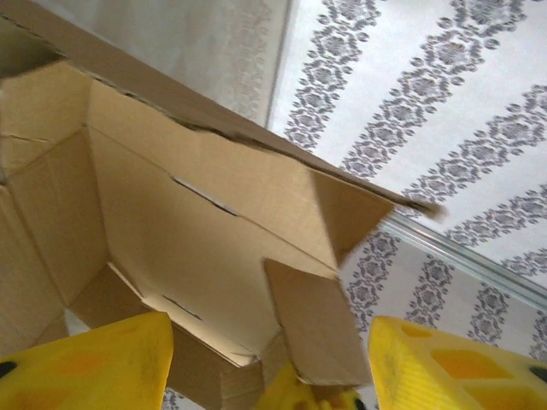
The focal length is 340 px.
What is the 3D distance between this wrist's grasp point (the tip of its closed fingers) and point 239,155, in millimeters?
71

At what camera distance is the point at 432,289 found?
2.388 ft

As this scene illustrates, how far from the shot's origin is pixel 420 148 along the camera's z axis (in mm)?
553

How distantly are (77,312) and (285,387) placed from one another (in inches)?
7.14

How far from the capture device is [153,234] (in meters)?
0.213

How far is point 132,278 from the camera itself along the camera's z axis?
27.6 centimetres

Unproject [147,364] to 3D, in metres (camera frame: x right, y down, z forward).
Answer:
(-0.028, 0.036, 0.077)

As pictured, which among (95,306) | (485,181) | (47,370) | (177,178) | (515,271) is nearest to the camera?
(47,370)

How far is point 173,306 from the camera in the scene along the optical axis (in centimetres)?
27.2

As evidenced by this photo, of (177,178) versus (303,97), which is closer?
(177,178)

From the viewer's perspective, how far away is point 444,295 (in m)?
0.727

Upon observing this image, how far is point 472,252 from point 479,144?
0.338 meters

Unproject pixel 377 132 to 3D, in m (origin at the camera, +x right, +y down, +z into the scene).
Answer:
(0.186, -0.128, 0.570)

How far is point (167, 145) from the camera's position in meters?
0.154

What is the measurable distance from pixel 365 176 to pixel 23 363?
0.680m

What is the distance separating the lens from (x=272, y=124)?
2.239 ft

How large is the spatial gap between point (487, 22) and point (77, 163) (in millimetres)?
414

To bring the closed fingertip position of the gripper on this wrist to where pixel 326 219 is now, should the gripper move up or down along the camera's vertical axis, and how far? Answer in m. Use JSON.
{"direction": "up", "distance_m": 0.029}

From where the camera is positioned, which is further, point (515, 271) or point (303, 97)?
point (515, 271)

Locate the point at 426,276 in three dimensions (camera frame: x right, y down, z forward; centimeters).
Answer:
(35.1, 15.1, 73.7)

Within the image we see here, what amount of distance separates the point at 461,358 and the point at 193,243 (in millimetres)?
151

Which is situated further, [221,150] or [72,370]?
[221,150]

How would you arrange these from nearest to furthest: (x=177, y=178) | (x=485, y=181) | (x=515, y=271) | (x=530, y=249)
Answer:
(x=177, y=178)
(x=485, y=181)
(x=530, y=249)
(x=515, y=271)

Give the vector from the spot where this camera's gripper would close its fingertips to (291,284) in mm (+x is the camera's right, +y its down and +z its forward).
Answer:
(10, 0, 55)

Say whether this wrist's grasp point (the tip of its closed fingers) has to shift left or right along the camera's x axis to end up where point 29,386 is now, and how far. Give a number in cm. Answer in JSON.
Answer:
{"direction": "left", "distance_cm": 4.3}

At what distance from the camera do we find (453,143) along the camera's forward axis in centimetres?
51.2

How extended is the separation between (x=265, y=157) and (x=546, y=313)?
90.1cm
